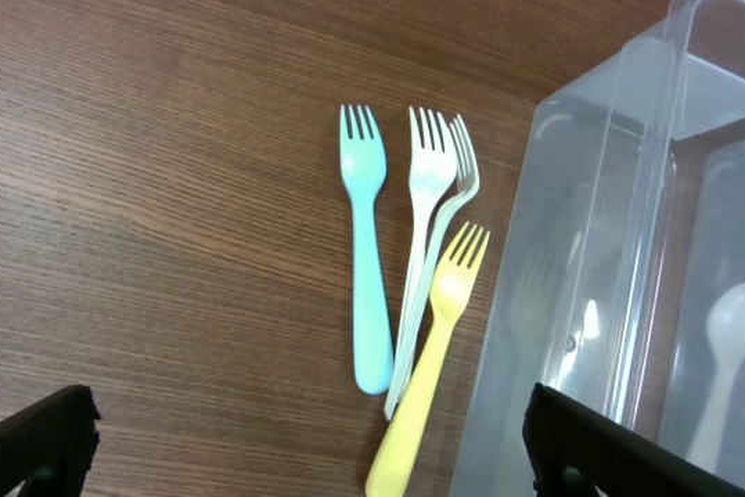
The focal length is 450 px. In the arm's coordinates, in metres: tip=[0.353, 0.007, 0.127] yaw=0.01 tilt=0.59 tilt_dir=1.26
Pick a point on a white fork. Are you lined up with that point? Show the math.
White fork: pixel (464, 165)
Going straight down, the gripper lands at: (253, 340)
Offset right in the picture ≈ 0.114 m
Offset up in the picture ≈ 0.097 m
Picture right, in the arm's axes = (cos(yaw), sin(yaw)) = (cos(0.01), sin(0.01)) = (1.000, 0.010)
Picture up, in the arm's axes = (-sin(yaw), cos(yaw)) = (-0.010, 1.000)
Move = offset right × picture right + offset up × picture up = 0.114 × (1.000, 0.010) + 0.097 × (-0.010, 1.000) = (0.113, 0.098) m
New position = tip + move = (0.353, 0.007) + (0.113, 0.098) = (0.466, 0.105) m
Distance to move = √(0.113² + 0.098²) = 0.150 m
Lined up (within 0.02 m)? 0.150 ≥ 0.02, so no
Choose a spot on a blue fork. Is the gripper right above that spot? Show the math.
Blue fork: pixel (362, 151)
Going straight down, the gripper lands at: (253, 340)
Offset right in the picture ≈ 0.055 m
Offset up in the picture ≈ 0.101 m
Picture right, in the arm's axes = (cos(yaw), sin(yaw)) = (cos(0.01), sin(0.01)) = (1.000, 0.010)
Picture up, in the arm's axes = (-sin(yaw), cos(yaw)) = (-0.010, 1.000)
Move = offset right × picture right + offset up × picture up = 0.055 × (1.000, 0.010) + 0.101 × (-0.010, 1.000) = (0.054, 0.102) m
New position = tip + move = (0.353, 0.007) + (0.054, 0.102) = (0.407, 0.109) m
Distance to move = √(0.054² + 0.102²) = 0.115 m
Lined up (within 0.02 m)? 0.115 ≥ 0.02, so no
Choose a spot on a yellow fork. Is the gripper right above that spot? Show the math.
Yellow fork: pixel (460, 259)
Going straight down, the gripper lands at: (253, 340)
Offset right in the picture ≈ 0.116 m
Offset up in the picture ≈ 0.045 m
Picture right, in the arm's axes = (cos(yaw), sin(yaw)) = (cos(0.01), sin(0.01)) = (1.000, 0.010)
Picture up, in the arm's axes = (-sin(yaw), cos(yaw)) = (-0.010, 1.000)
Move = offset right × picture right + offset up × picture up = 0.116 × (1.000, 0.010) + 0.045 × (-0.010, 1.000) = (0.116, 0.046) m
New position = tip + move = (0.353, 0.007) + (0.116, 0.046) = (0.469, 0.053) m
Distance to move = √(0.116² + 0.046²) = 0.125 m
Lined up (within 0.02 m)? 0.125 ≥ 0.02, so no
